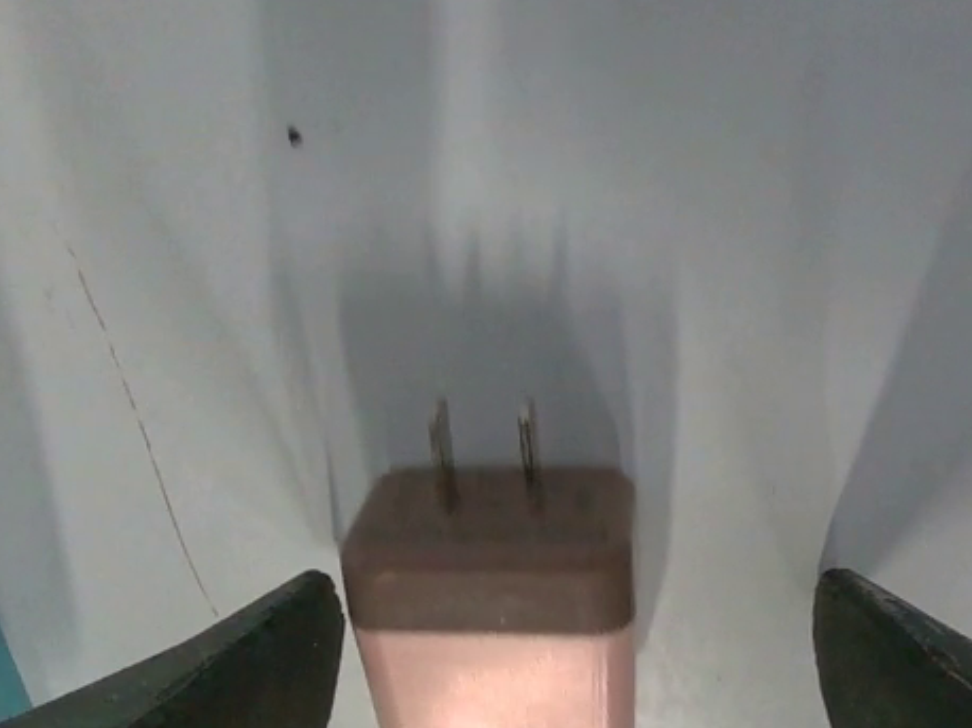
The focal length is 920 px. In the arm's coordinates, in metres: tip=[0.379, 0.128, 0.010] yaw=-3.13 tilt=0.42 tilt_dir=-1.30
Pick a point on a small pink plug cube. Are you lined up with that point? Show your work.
Small pink plug cube: pixel (493, 618)
Going straight down, the gripper lands at: (572, 588)
Gap right in the picture: about -0.008 m
Gap up in the picture: about 0.009 m (measured parallel to the ground, though from here the point appears below the landing spot)
Picture right, in the arm's axes = (cos(yaw), sin(yaw)) = (cos(-3.13), sin(-3.13)) = (-1.000, -0.012)
Picture up, in the arm's axes = (-sin(yaw), cos(yaw)) = (0.012, -1.000)
Move = gap right * picture right + gap up * picture up = -0.008 * (-1.000, -0.012) + 0.009 * (0.012, -1.000) = (0.008, -0.009) m
Goal = tip + move = (0.379, 0.128) + (0.008, -0.009) = (0.387, 0.119) m
Distance to move = sqrt(0.008^2 + (-0.009)^2) = 0.012 m
Lined up (within 0.02 m)? 0.012 < 0.02, so yes
